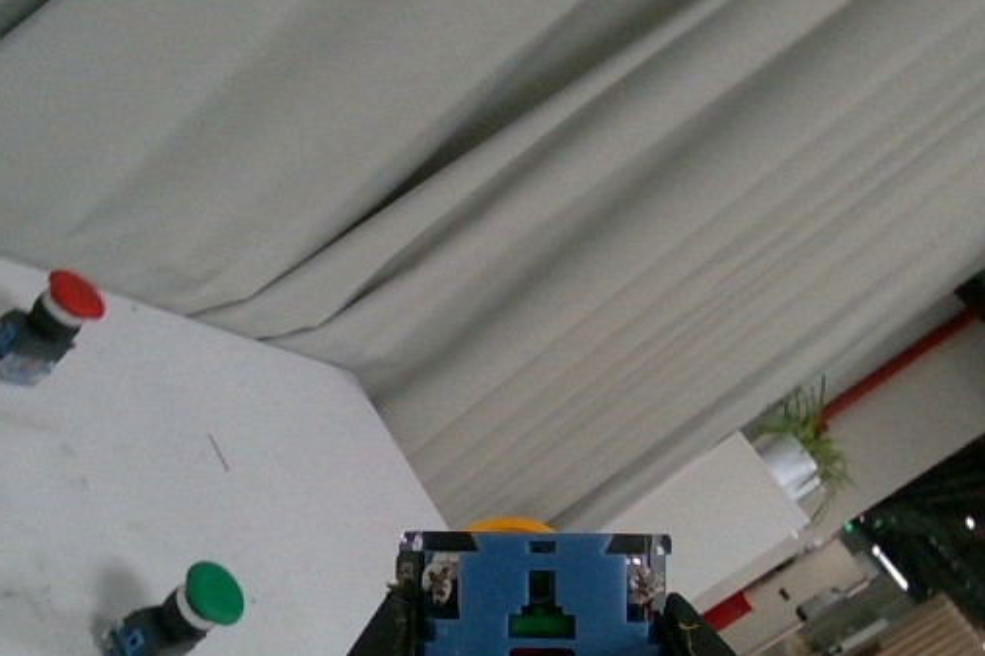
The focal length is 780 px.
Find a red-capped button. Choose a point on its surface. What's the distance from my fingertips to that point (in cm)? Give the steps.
Where the fingertips would meet: at (525, 590), depth ≈ 10.2 cm
Red-capped button: at (72, 291), depth ≈ 47.4 cm
Forward = object depth - fingertip depth = 47.4 - 10.2 = 37.2 cm
Right of the fingertips ≈ -24.5 cm
Down from the fingertips ≈ -10.5 cm
Distance = sqrt(forward^2 + right^2 + down^2) = sqrt(37.2^2 + (-24.5)^2 + (-10.5)^2) = 45.8 cm
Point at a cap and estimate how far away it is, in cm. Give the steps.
Position in the image: (215, 596)
Edges: (189, 569), (238, 619)
Span in the image = sqrt((238 - 189)^2 + (619 - 569)^2) = 70 px
Physical span ≈ 3.6 cm
Distance = focal length * physical span / span in the image = 780 * 3.6 / 70 = 40.1 cm
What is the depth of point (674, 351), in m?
1.30
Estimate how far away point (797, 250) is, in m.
1.21
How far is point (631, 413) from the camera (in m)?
1.45
